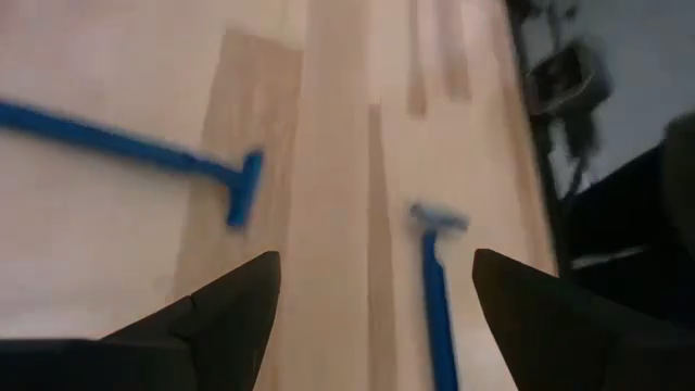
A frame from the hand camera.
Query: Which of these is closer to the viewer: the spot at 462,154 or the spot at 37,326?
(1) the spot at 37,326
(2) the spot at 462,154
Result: (1)
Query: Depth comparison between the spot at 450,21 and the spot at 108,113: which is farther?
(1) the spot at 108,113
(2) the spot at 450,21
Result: (2)
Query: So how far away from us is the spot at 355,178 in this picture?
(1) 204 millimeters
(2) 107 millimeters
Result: (1)
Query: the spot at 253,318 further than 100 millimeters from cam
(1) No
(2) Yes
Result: (1)
